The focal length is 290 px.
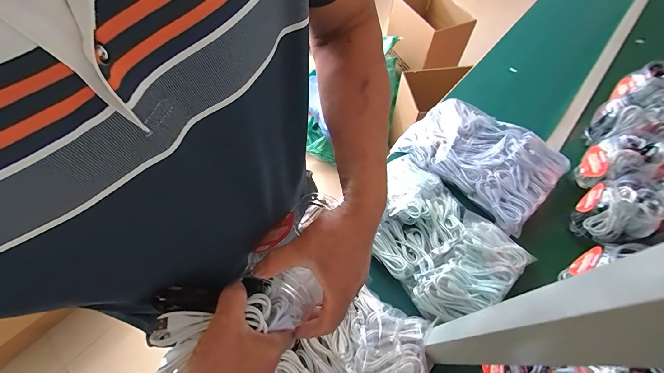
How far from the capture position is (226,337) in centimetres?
26.3

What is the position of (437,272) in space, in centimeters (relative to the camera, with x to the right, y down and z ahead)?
(20.2, 16.4, 55.1)

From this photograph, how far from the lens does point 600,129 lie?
2.383 feet

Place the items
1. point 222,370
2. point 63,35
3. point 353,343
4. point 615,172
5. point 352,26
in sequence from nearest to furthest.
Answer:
point 63,35, point 222,370, point 352,26, point 353,343, point 615,172

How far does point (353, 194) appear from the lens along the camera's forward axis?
31.4 centimetres

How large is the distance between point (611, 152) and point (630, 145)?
54mm

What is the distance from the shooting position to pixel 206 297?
1.024ft

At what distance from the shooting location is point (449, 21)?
5.278 feet

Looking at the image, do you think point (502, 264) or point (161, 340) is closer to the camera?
point (161, 340)

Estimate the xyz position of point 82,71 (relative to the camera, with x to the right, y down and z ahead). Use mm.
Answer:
(-112, -52, 130)

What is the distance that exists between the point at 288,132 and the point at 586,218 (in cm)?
66.6

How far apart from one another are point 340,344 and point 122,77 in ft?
1.669

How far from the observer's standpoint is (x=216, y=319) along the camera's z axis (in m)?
0.274

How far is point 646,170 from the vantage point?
0.559m

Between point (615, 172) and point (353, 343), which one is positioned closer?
point (353, 343)

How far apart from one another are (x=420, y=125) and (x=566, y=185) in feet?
1.282

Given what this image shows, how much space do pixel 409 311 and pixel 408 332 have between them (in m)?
0.039

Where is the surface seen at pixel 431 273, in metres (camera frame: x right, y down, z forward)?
(0.191, 0.168, 0.556)

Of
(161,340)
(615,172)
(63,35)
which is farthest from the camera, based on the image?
(615,172)

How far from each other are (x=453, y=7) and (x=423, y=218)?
4.999 ft

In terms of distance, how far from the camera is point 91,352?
111.5 centimetres

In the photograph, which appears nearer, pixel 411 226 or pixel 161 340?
pixel 161 340

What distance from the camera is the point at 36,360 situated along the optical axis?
3.357ft
